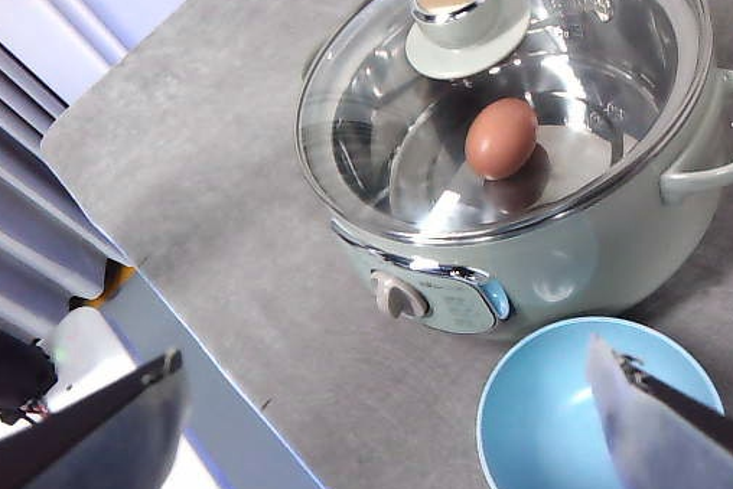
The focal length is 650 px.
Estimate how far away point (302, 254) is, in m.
0.539
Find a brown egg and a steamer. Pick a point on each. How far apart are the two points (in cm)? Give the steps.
Brown egg: pixel (501, 137), depth ~ 40.8 cm
Steamer: pixel (570, 245), depth ~ 32.2 cm
Offset in the image plane ~ 7.0 cm
Depth offset = 40.8 - 32.2 = 8.6 cm
Total distance = sqrt(offset in the image plane**2 + depth offset**2) = sqrt(7.0**2 + 8.6**2) = 11.1 cm
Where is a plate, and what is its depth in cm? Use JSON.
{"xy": [570, 452], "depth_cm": 36.5}
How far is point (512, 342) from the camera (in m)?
0.424
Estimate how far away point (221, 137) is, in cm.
66.6
